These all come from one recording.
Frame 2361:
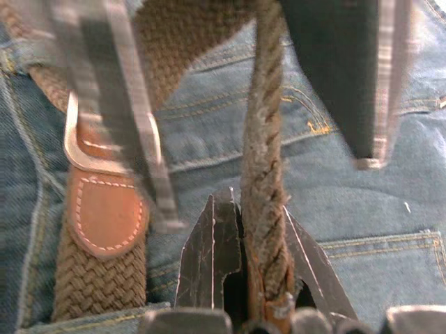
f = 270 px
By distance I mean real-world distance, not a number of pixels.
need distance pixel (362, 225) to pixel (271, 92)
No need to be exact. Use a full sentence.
The Euclidean distance from pixel (362, 225) to pixel (271, 92) measures 6 inches.

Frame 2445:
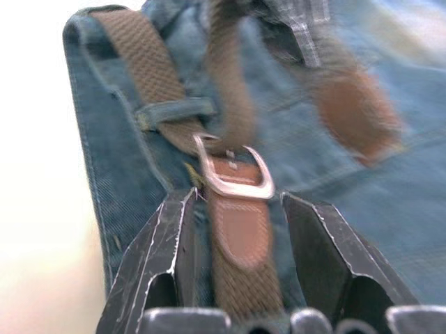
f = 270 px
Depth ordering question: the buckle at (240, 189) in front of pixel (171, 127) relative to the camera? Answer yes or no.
yes

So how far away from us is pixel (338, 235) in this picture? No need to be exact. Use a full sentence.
Along the camera's viewing axis, pixel (338, 235) is 3 inches out.

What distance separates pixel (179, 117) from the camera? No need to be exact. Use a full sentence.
Pixel (179, 117) lies at roughly 7 inches from the camera.

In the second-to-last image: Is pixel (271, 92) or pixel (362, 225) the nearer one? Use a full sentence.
Pixel (271, 92) and pixel (362, 225) differ in depth, and the closer of them is pixel (271, 92).

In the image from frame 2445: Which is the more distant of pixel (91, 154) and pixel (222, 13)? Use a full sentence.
Of pixel (91, 154) and pixel (222, 13), the camera is farther from pixel (91, 154).

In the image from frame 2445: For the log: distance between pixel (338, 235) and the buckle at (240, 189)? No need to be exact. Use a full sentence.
A straight line from pixel (338, 235) to the buckle at (240, 189) would be 3 inches long.

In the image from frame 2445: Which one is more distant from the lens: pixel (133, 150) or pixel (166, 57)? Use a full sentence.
Between pixel (166, 57) and pixel (133, 150), the one that lies farther from the camera is pixel (166, 57).

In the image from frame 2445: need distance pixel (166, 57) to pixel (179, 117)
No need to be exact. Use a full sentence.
The distance from pixel (166, 57) to pixel (179, 117) is 2 inches.

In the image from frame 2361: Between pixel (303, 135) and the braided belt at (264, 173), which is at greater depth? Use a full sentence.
Checking pixel (303, 135) against the braided belt at (264, 173), the farther from the camera turns out to be pixel (303, 135).

